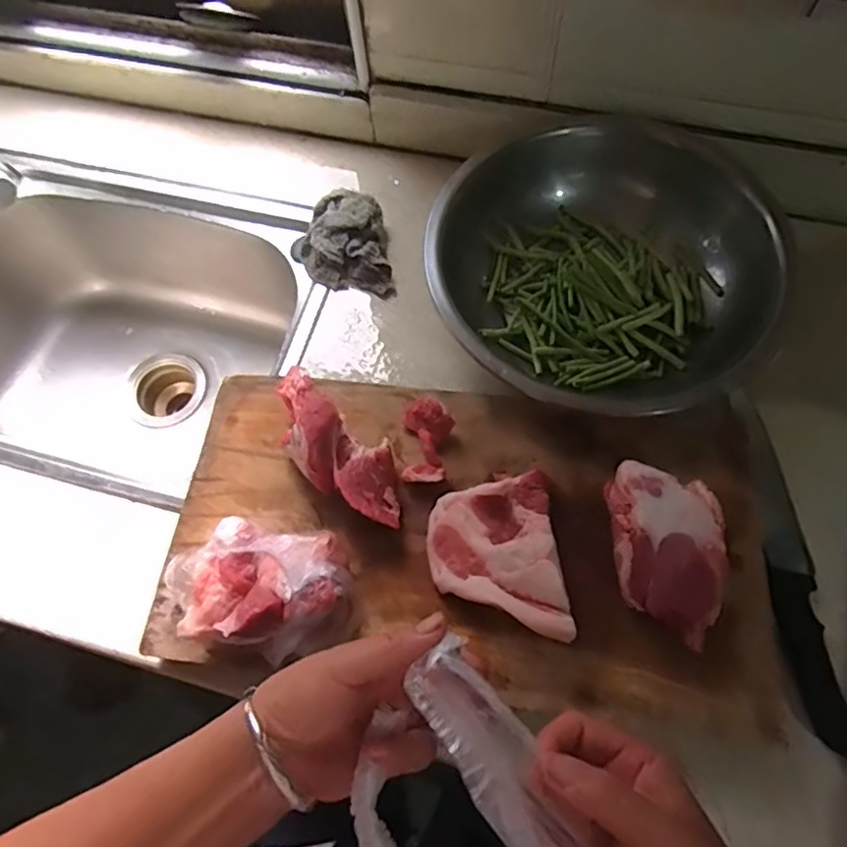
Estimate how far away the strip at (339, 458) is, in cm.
46.2
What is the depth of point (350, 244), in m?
0.581
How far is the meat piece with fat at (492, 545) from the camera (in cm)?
43.3
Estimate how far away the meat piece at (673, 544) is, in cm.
42.4
